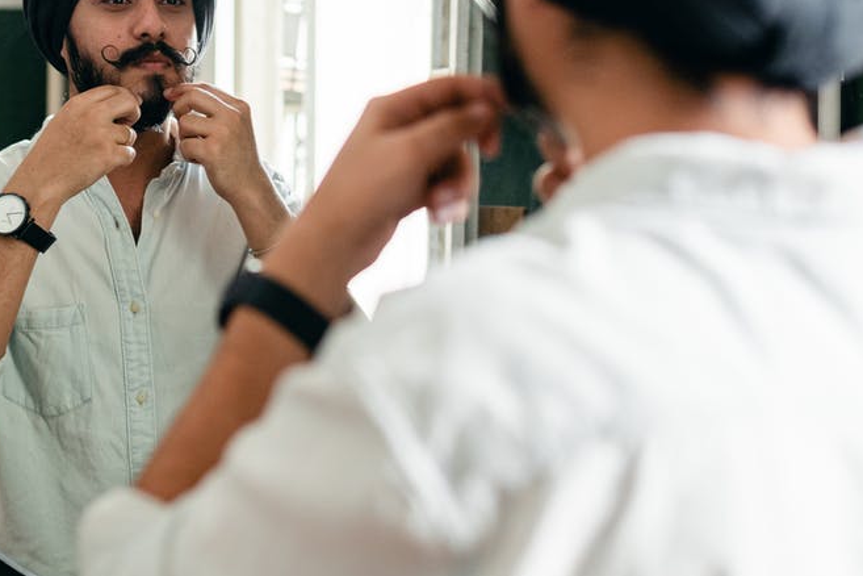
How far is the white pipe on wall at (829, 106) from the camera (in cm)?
133.2
